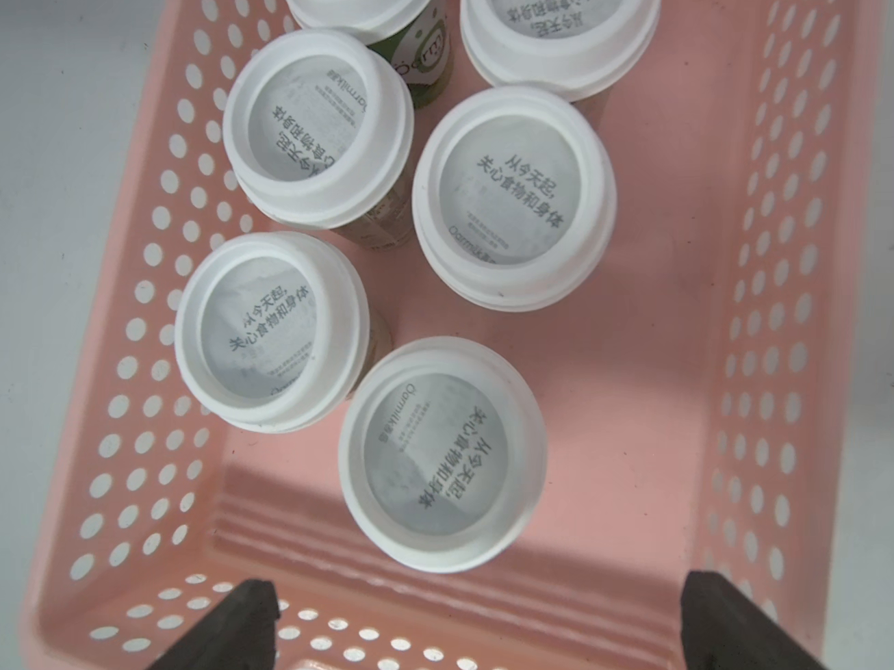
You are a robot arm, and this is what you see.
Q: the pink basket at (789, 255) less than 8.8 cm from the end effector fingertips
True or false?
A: False
